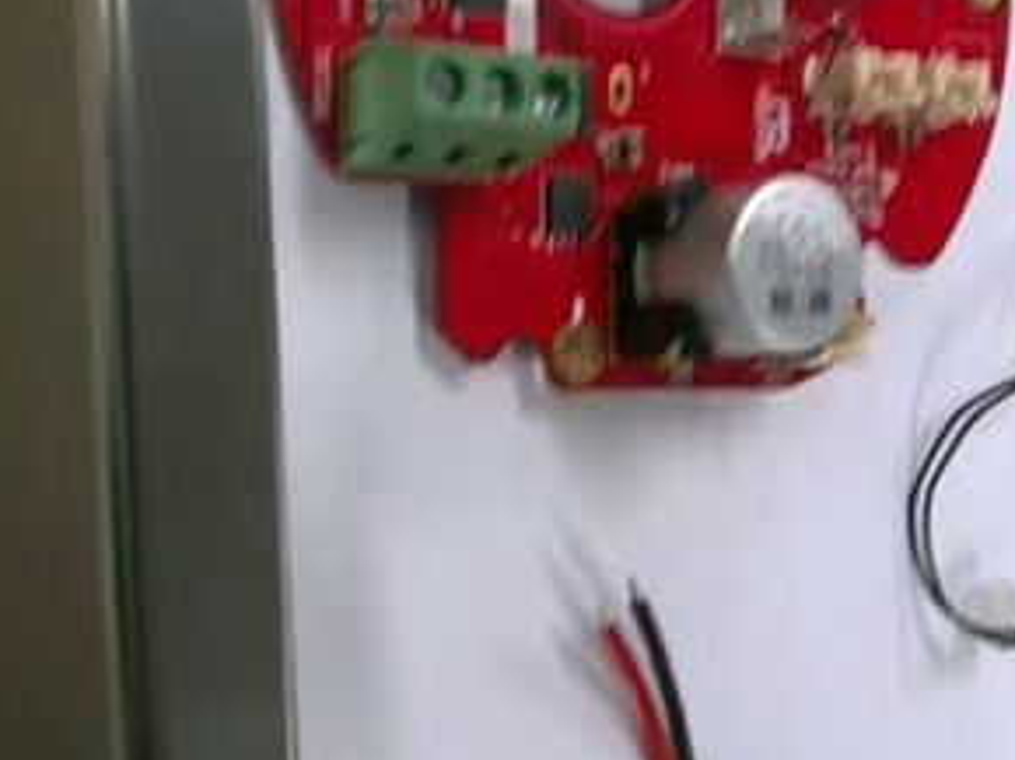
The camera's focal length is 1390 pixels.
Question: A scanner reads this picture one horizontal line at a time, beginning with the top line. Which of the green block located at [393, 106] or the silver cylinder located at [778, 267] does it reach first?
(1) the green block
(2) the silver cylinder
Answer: 1

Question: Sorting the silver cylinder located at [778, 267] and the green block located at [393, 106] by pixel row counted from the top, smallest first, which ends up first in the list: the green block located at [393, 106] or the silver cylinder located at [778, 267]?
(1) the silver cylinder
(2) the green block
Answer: 2

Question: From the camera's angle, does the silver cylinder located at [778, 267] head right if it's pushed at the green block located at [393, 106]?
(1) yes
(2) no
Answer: 2

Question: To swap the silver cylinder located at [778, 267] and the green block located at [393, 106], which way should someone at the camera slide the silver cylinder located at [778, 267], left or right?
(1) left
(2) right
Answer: 1

